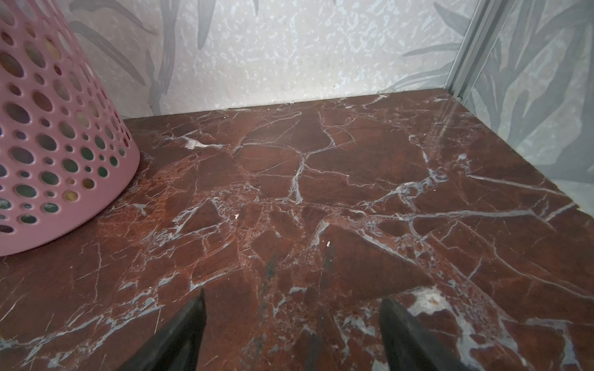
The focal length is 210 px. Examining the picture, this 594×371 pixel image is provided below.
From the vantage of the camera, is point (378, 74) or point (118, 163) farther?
point (378, 74)

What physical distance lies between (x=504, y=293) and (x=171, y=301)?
0.874 ft

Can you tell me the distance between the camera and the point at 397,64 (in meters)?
0.398

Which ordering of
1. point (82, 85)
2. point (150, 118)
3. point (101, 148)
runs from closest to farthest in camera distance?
point (82, 85)
point (101, 148)
point (150, 118)

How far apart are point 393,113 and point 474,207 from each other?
0.595 ft

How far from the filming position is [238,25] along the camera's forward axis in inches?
13.67

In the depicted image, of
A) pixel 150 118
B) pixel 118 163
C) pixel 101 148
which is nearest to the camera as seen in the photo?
pixel 101 148

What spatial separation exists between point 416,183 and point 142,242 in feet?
1.000

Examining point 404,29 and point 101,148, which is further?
point 404,29

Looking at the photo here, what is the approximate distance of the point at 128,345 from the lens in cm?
15.4

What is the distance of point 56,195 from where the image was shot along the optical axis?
19.8 centimetres

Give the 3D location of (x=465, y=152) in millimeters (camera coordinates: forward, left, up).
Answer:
(274, -213, 39)

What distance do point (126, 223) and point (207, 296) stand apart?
13.9 centimetres

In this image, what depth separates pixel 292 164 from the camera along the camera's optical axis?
0.918 ft

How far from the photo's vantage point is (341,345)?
0.149 metres

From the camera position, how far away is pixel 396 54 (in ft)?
1.264

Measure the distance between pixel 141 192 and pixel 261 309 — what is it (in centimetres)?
21.3

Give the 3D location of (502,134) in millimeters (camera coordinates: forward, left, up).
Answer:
(354, -333, 78)

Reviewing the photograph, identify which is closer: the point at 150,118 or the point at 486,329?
the point at 486,329

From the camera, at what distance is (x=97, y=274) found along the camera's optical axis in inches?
7.60

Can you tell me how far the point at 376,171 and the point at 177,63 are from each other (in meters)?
0.389

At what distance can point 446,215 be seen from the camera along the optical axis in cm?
21.4

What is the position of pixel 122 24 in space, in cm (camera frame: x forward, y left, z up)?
(33.7, 28.8, 25.0)
